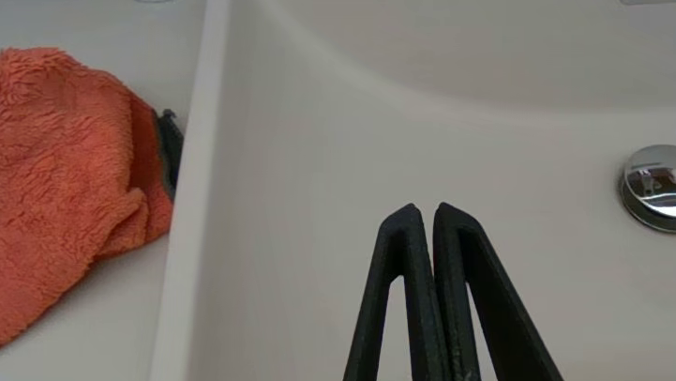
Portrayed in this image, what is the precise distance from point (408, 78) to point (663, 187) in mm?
196

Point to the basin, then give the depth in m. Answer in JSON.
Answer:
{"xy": [430, 112], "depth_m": 0.467}

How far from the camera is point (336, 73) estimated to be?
1.481 ft

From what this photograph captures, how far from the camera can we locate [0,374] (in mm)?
304

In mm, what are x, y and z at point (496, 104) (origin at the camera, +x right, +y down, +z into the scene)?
(123, -65, 472)

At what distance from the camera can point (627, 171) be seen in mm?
422

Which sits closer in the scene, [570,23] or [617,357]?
[617,357]

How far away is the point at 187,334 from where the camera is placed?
244 mm

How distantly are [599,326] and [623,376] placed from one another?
0.034m

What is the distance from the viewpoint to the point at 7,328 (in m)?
0.310

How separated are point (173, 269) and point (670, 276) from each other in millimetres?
298

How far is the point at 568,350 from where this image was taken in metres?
0.334

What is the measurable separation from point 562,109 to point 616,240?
0.126m

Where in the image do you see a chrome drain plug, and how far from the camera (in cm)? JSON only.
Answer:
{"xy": [670, 186], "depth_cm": 40.7}

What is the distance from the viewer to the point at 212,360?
0.828 ft

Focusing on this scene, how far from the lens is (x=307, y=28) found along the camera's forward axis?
441 mm

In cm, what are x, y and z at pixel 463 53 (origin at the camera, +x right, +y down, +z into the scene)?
(9.3, -9.9, 45.3)

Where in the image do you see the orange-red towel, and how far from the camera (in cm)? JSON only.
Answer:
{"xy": [37, 196], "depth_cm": 30.6}

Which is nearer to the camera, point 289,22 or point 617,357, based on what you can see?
point 617,357
